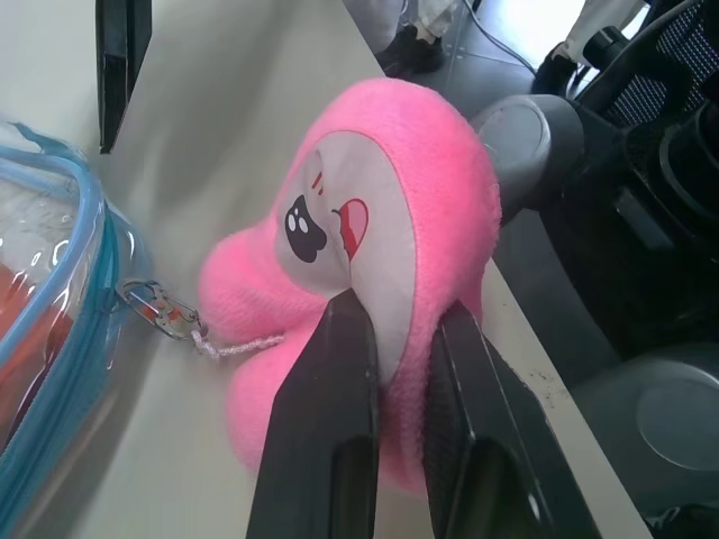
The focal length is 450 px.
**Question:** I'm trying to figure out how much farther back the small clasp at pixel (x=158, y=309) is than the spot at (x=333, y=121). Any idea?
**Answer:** 5.4 centimetres

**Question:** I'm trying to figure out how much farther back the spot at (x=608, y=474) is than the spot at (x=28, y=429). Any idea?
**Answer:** 2.5 centimetres

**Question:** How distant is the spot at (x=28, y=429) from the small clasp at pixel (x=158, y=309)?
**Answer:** 4.7 centimetres

